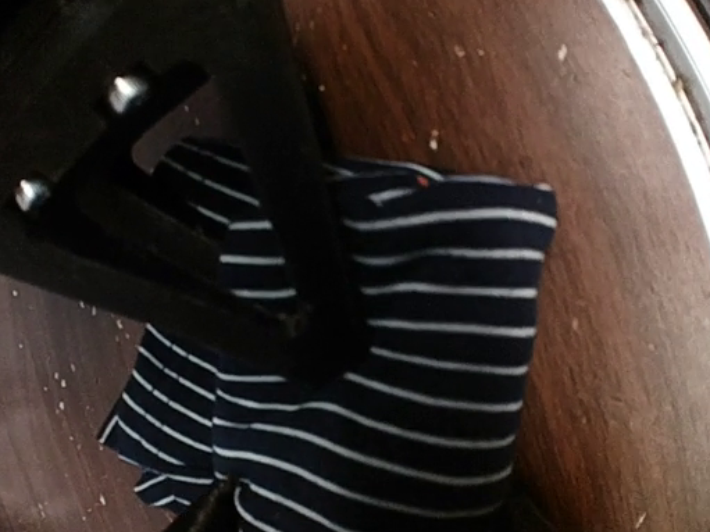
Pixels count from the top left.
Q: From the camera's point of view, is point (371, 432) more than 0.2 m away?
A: no
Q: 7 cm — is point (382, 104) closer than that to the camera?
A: no
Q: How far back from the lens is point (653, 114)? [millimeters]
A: about 78 mm
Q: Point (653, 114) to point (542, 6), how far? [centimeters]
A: about 3.5 cm
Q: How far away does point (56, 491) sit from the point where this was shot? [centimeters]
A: about 19.2 cm
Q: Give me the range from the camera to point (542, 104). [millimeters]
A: about 89 mm
